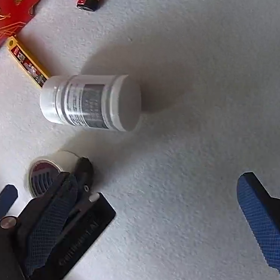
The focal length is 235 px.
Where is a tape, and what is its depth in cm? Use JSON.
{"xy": [48, 171], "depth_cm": 17.1}
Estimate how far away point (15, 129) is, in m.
0.221
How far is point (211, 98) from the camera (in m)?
0.165
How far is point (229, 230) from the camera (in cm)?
16.4
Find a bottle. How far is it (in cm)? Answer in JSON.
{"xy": [90, 103], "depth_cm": 14.8}
